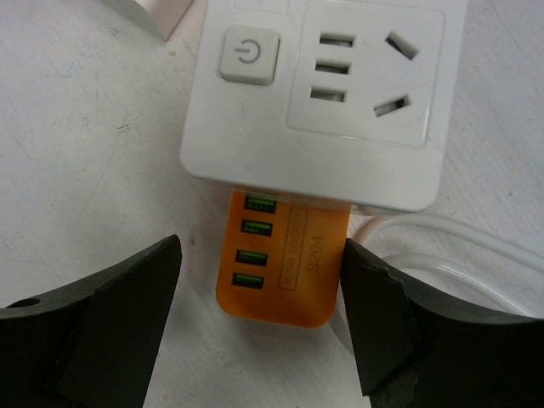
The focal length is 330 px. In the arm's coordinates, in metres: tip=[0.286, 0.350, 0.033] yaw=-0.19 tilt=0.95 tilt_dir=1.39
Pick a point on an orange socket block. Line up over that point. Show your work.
Orange socket block: pixel (282, 246)
Where the gripper would land: (258, 246)
Error right in the picture: about 0.010 m
Error up in the picture: about 0.001 m
Picture right, in the arm's axes = (cos(yaw), sin(yaw)) = (cos(-0.19), sin(-0.19)) = (0.982, -0.189)
Picture up, in the arm's axes = (-sin(yaw), cos(yaw)) = (0.189, 0.982)
Move = error right * picture right + error up * picture up = 0.010 * (0.982, -0.189) + 0.001 * (0.189, 0.982) = (0.010, -0.001) m
Target = tip + move = (0.286, 0.350) + (0.010, -0.001) = (0.296, 0.349) m
Length of the move = sqrt(0.010^2 + (-0.001)^2) = 0.010 m
Lined up before the move (within 0.02 m)? 0.010 < 0.02, so yes
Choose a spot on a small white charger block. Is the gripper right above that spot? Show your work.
Small white charger block: pixel (159, 16)
Where the gripper would land: (258, 246)
Error right in the picture: about -0.045 m
Error up in the picture: about 0.102 m
Picture right, in the arm's axes = (cos(yaw), sin(yaw)) = (cos(-0.19), sin(-0.19)) = (0.982, -0.189)
Picture up, in the arm's axes = (-sin(yaw), cos(yaw)) = (0.189, 0.982)
Move = error right * picture right + error up * picture up = -0.045 * (0.982, -0.189) + 0.102 * (0.189, 0.982) = (-0.025, 0.109) m
Target = tip + move = (0.286, 0.350) + (-0.025, 0.109) = (0.261, 0.459) m
Length of the move = sqrt((-0.025)^2 + 0.109^2) = 0.112 m
Lined up (within 0.02 m)? 0.112 >= 0.02, so no
